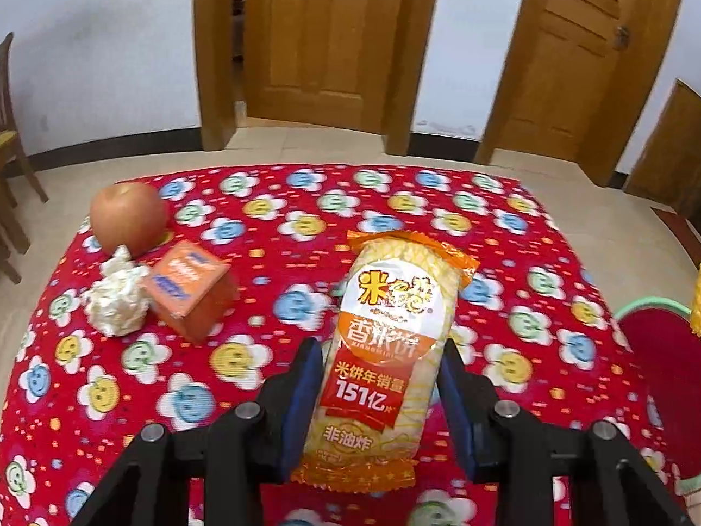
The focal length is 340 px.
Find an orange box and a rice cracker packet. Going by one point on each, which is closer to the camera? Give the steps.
Orange box: pixel (191, 285), depth ≈ 18.0 cm
Rice cracker packet: pixel (405, 282), depth ≈ 11.3 cm
Depths: 11.3 < 18.0
Answer: rice cracker packet
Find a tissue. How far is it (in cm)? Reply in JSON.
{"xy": [115, 302], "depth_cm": 16.0}
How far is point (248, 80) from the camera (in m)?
1.48
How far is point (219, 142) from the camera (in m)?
1.37
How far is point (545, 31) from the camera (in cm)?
124.5
